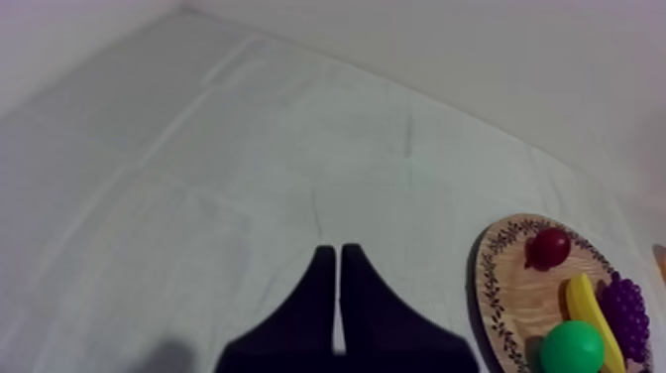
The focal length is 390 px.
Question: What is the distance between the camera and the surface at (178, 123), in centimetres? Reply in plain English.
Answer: 44.3 cm from the camera.

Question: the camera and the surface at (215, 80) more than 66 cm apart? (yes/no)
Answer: no

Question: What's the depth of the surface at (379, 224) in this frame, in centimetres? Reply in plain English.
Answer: Roughly 40.7 cm.

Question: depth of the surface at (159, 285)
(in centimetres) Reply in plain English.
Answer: About 29.0 cm from the camera.

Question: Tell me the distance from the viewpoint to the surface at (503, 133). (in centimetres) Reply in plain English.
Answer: About 65.1 cm.

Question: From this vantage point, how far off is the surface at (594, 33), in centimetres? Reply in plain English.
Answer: 50.1 cm or so.

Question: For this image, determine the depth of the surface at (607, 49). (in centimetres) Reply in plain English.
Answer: It's 51.0 cm away.

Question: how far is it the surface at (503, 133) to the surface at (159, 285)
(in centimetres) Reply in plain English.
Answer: That's roughly 61.3 cm.

